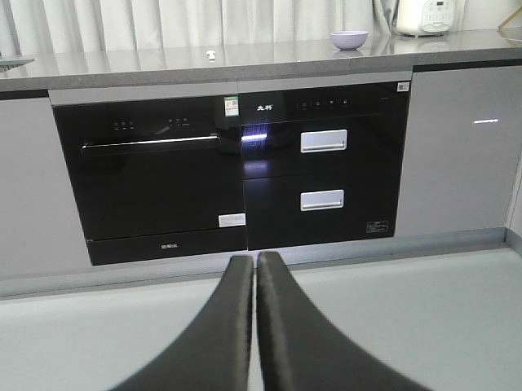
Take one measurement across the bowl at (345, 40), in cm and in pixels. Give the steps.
Physical span ≈ 11.2 cm
Edges: (332, 40), (364, 40)
Apparent span = 364 − 332 = 32 px
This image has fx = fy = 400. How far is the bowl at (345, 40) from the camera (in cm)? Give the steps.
Distance = focal length × physical span / apparent span = 400 × 11.2 / 32 = 140.0 cm
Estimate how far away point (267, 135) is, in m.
1.39
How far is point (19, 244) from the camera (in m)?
1.45
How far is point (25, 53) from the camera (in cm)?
180.1
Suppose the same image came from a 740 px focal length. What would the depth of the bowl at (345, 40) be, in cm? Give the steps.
Distance = focal length × physical span / apparent span = 740 × 11.2 / 32 = 259.0 cm
